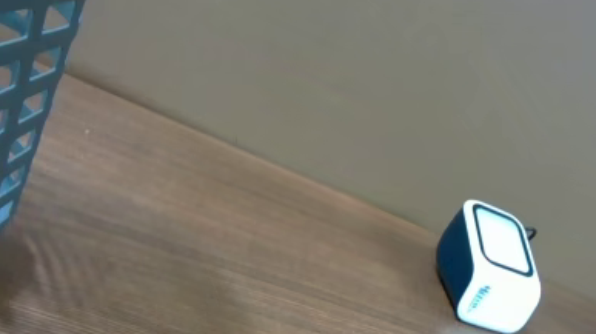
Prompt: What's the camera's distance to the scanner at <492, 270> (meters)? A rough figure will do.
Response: About 0.49 meters

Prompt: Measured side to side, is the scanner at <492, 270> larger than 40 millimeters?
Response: Yes

